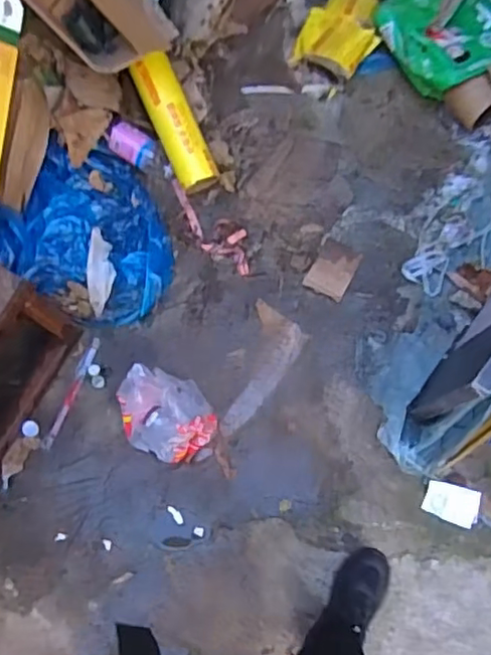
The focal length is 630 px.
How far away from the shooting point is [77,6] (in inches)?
51.56

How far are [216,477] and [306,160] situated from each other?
2.394ft

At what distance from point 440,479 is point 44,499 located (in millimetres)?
838

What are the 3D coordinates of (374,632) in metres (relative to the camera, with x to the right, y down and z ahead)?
(0.263, 0.616, 1.186)

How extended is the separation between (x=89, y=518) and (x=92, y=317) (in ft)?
1.42

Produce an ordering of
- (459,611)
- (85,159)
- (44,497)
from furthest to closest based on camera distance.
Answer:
1. (85,159)
2. (44,497)
3. (459,611)

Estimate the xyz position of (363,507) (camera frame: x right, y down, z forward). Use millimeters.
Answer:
(250, 381, 1281)

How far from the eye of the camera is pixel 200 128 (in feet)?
4.79

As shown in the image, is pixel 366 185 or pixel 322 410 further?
pixel 366 185

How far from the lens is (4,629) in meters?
1.25

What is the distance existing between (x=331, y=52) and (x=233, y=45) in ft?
0.76

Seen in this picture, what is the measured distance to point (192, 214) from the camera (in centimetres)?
146.5

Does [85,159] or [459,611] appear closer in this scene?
[459,611]

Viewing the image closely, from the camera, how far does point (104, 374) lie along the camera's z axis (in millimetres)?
1373

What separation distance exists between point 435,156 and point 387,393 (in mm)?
551

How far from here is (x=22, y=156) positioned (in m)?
1.37

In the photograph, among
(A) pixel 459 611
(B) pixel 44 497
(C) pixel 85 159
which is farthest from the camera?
(C) pixel 85 159

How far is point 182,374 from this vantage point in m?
1.38

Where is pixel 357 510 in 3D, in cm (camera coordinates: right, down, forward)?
(23.7, 38.7, 128.0)

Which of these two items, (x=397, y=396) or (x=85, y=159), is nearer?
(x=397, y=396)

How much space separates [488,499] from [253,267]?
0.71 meters

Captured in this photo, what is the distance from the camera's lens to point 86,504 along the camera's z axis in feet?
4.29

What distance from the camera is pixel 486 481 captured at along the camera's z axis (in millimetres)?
1274
